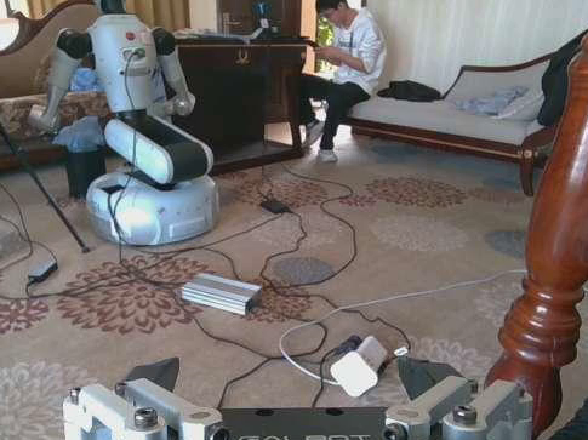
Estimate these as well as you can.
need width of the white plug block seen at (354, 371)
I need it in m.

It's about 0.10 metres across.

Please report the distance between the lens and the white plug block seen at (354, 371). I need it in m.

Close to 1.22 metres.

